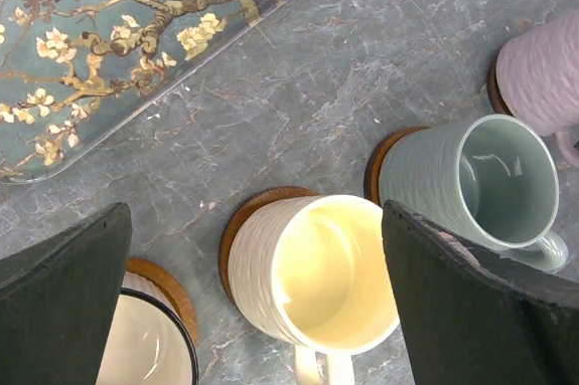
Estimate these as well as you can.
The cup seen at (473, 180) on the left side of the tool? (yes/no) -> no
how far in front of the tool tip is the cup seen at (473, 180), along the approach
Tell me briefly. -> Something like 13.1 cm.
